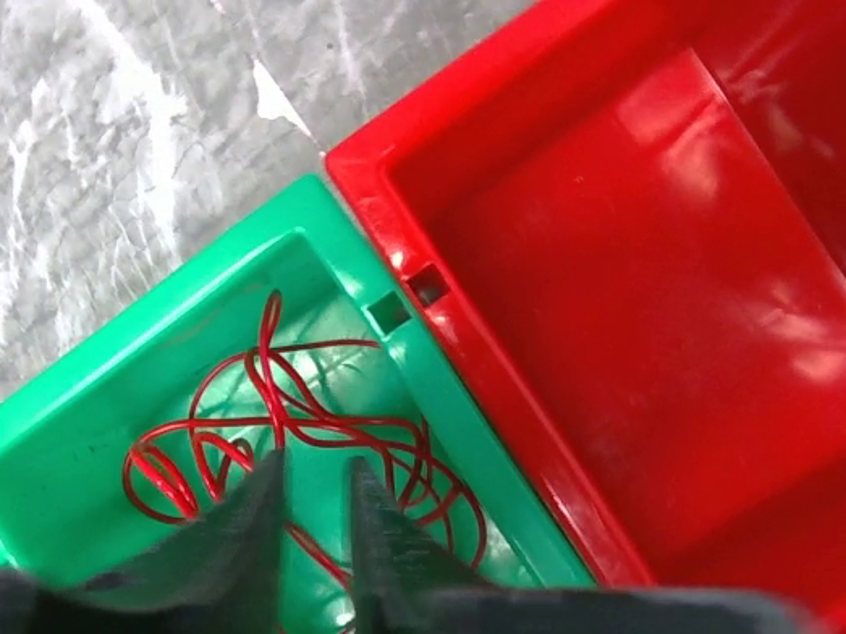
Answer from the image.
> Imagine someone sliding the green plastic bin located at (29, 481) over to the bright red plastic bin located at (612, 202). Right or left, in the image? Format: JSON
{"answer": "right"}
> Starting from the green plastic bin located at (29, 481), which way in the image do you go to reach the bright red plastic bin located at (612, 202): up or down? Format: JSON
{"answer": "up"}
